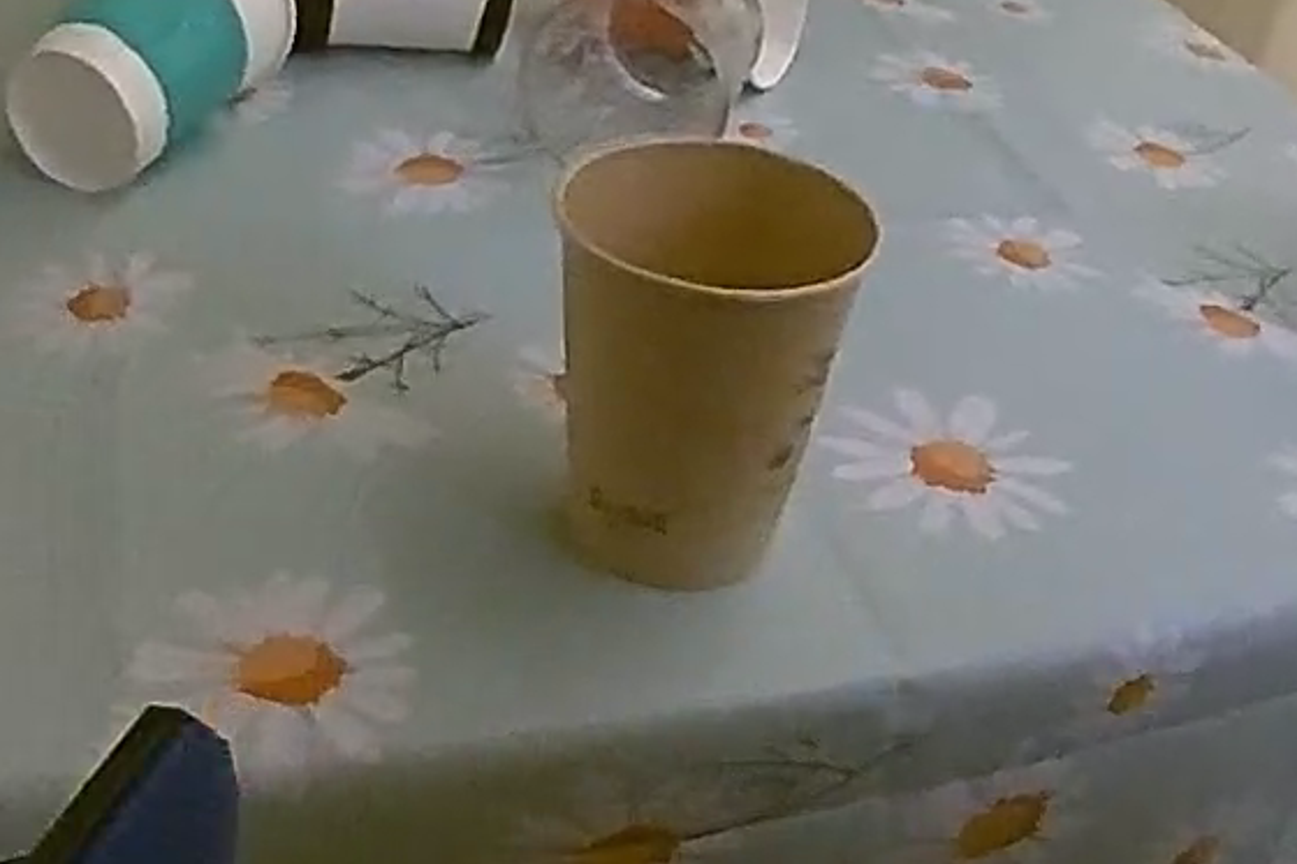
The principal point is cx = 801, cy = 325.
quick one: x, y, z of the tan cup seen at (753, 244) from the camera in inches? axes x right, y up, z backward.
[-0.6, 0.7, -13.1]
